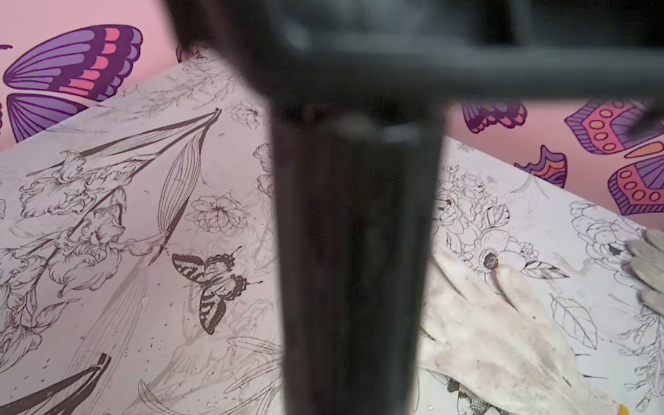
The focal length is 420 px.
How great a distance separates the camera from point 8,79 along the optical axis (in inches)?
18.53

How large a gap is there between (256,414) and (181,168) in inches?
11.10

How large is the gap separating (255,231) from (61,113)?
0.30 meters

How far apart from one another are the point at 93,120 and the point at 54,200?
0.438 feet

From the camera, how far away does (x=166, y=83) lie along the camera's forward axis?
0.60 m

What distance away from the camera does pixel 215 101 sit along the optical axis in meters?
0.59

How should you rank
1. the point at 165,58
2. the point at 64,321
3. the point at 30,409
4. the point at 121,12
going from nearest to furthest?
the point at 30,409
the point at 64,321
the point at 121,12
the point at 165,58

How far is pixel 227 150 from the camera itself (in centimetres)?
52.0

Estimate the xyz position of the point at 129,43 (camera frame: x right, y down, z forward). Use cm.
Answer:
(-26.6, -20.0, 57.6)

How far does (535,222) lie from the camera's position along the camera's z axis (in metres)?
0.49

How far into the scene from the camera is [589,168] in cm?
55.3

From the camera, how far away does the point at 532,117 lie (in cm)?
56.3

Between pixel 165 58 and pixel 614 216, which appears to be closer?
pixel 614 216

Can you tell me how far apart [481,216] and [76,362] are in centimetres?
41.7

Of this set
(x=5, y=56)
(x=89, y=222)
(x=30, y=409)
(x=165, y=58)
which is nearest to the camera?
(x=30, y=409)

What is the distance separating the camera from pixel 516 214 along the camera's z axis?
0.49 meters

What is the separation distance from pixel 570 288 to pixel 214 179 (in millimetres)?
398

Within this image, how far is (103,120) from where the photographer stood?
0.54 meters

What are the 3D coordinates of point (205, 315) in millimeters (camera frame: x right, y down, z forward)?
(-110, 89, 366)

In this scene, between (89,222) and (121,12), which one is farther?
(121,12)

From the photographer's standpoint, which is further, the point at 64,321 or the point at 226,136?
the point at 226,136

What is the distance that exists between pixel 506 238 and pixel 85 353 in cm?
41.8

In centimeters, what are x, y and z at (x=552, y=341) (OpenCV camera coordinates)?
(19.9, 11.4, 37.1)
